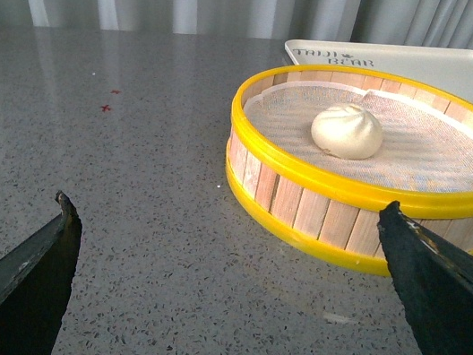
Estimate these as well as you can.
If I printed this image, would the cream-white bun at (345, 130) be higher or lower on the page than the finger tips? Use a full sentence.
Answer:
The cream-white bun at (345, 130) is higher in the image.
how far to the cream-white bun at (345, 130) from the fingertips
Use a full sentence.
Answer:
From the end effector fingertips to the cream-white bun at (345, 130) it is 22.8 cm.
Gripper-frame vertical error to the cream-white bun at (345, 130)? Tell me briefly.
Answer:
Shift 6.8 cm down.
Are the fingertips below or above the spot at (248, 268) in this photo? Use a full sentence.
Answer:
The fingertips appear above the spot at (248, 268) in the photo.
